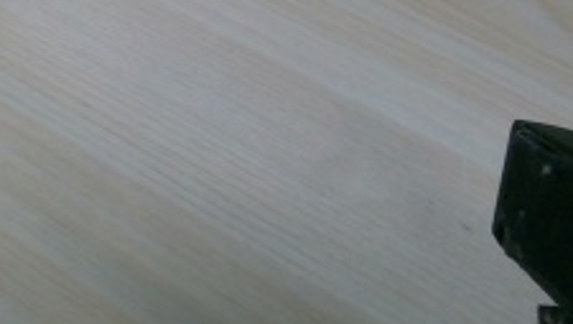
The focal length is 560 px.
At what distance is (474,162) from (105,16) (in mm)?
114

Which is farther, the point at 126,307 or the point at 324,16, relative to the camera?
the point at 324,16

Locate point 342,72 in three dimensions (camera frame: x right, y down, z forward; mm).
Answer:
(16, -26, 166)

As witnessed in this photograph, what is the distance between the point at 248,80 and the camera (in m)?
0.161

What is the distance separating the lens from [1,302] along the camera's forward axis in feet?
0.423

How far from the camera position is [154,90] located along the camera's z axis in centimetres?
15.5

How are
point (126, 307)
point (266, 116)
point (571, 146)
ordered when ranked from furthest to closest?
point (266, 116) > point (126, 307) > point (571, 146)

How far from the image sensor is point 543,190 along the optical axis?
0.287ft

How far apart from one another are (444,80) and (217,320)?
9.3cm

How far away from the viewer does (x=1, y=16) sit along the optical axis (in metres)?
0.158

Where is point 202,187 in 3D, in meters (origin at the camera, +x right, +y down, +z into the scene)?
(-0.022, 0.007, 0.147)

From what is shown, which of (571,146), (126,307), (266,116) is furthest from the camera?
(266,116)

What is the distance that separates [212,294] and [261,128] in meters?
0.046

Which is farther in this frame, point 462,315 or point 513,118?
point 513,118

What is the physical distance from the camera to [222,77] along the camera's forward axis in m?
0.160

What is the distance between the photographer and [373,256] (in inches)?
5.77

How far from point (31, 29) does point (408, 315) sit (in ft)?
0.431

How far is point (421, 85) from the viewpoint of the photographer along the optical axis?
6.58 inches

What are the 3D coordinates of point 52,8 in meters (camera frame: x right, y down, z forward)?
(-0.073, -0.048, 0.161)

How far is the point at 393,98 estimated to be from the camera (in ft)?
0.539

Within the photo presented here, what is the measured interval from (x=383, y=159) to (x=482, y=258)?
34 millimetres

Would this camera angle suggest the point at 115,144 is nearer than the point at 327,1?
Yes

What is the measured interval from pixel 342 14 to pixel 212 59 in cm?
4.4
